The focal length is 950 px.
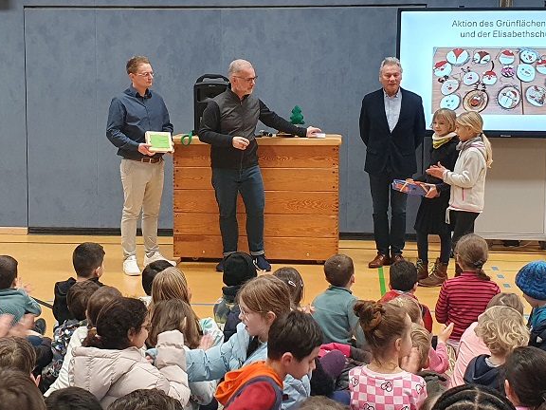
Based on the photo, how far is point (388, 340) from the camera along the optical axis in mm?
3109

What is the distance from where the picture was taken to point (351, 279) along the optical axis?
4594mm

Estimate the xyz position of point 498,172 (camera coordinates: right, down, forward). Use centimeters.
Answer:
(207, -30, 869)

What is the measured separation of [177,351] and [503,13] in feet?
19.5

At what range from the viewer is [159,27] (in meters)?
9.27

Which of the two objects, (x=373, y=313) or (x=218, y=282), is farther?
(x=218, y=282)

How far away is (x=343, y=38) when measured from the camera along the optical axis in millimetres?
9086

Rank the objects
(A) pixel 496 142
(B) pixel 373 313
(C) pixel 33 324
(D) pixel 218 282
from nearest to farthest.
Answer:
(B) pixel 373 313 → (C) pixel 33 324 → (D) pixel 218 282 → (A) pixel 496 142

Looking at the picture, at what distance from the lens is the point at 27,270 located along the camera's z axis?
7.67m

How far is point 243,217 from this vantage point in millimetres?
7910

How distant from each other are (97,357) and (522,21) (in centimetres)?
630

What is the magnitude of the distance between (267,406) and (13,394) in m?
0.95

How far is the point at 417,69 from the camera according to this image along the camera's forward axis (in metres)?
8.46

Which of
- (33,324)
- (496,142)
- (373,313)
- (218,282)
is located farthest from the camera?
(496,142)

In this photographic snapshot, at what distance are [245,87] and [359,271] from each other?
1711mm

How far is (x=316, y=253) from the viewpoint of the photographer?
25.7ft

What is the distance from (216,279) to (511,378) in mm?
4571

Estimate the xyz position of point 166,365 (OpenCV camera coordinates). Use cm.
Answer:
(-37, 56, 332)

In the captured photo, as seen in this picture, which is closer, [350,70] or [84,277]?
[84,277]

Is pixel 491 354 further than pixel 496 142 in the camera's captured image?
No

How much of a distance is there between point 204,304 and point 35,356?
128 inches

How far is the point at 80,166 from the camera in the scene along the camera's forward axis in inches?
374

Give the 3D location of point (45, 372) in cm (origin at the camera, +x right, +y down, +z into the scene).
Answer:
(-89, 65, 375)
